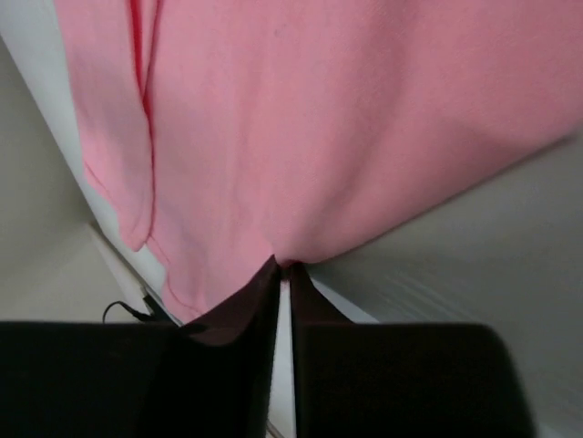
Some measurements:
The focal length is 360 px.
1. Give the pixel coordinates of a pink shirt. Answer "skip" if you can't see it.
(346, 118)
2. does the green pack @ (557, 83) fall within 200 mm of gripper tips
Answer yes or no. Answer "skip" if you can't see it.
skip
